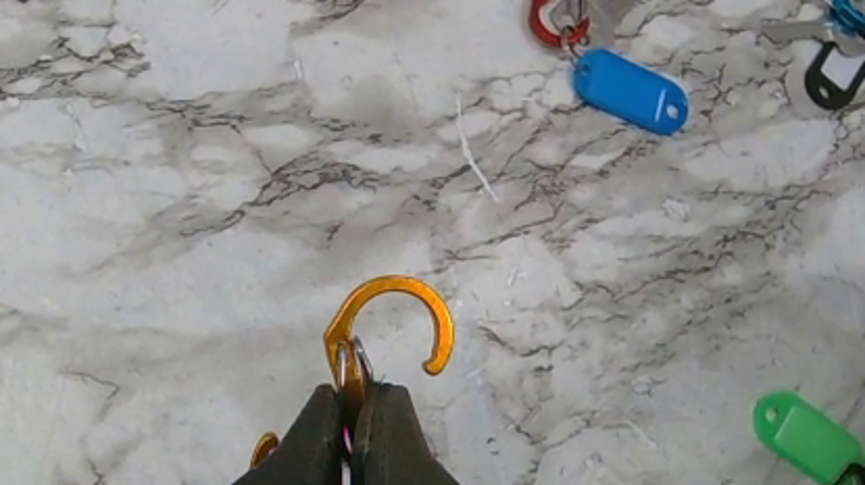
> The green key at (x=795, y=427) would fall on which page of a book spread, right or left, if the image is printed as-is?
Right.
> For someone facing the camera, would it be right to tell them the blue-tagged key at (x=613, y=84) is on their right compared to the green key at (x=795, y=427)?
Yes.
